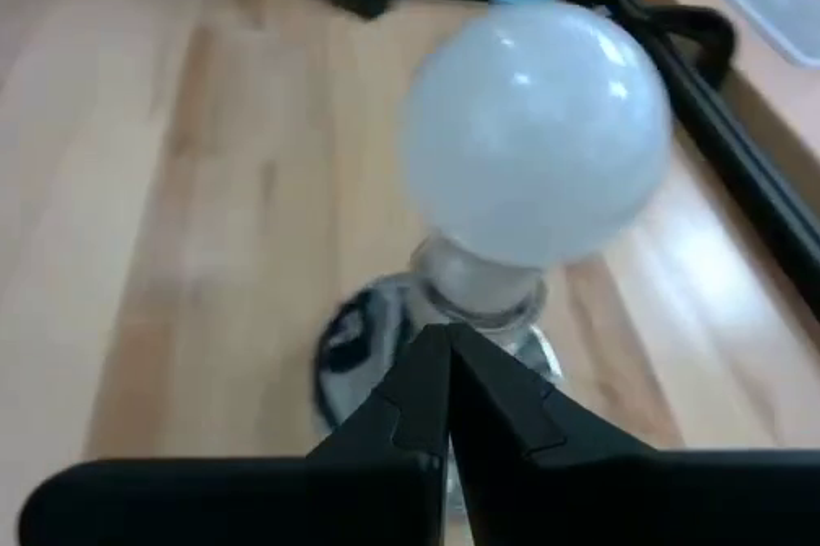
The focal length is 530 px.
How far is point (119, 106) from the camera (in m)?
0.297
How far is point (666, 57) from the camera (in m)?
0.389
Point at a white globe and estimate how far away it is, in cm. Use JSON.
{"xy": [534, 137], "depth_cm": 10.6}
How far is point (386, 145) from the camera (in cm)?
30.6
